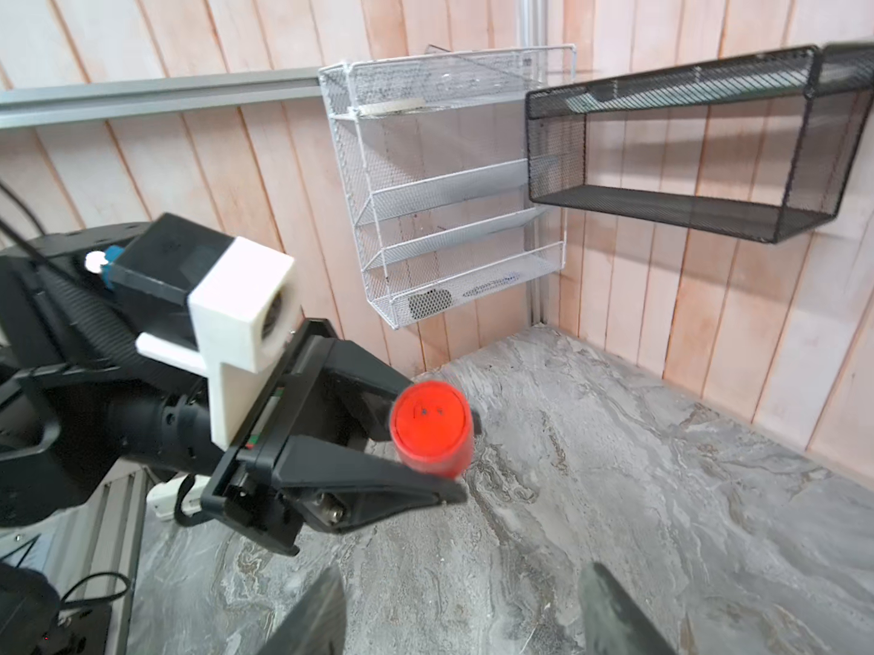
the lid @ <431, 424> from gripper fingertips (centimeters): 7.1
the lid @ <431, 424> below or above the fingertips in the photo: above
